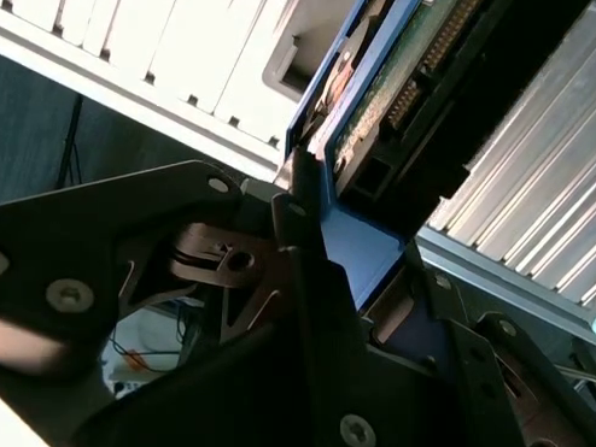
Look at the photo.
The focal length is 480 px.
### Find the distance between the spot at pixel (60, 154) and the camera. In cm, please. Reply in plain English.
About 131.7 centimeters from the camera.

### closer to camera: the spot at pixel (82, 404) or the spot at pixel (197, 241)? Reply in plain English.
The spot at pixel (82, 404) is closest.

### Measure how far the spot at pixel (519, 134) and the spot at pixel (33, 307) are from each other. In cm, please. Reply in plain English.
That's roughly 45.5 centimeters.

### The spot at pixel (60, 154) to the spot at pixel (197, 241), how far (cm)? Reply in plain English.
It comes to 137.7 centimeters.

### I want the one farther from the camera, the spot at pixel (38, 143) or the spot at pixel (74, 296). Reply in plain English.
The spot at pixel (38, 143) is the farther one.

### Given 10 centimeters, is the spot at pixel (33, 307) nearer the camera than that?
Yes

### Compute the norm of the vector from the spot at pixel (74, 296) to the spot at pixel (82, 404). In cm, please. Reply in plain English.
1.5 centimeters or so.

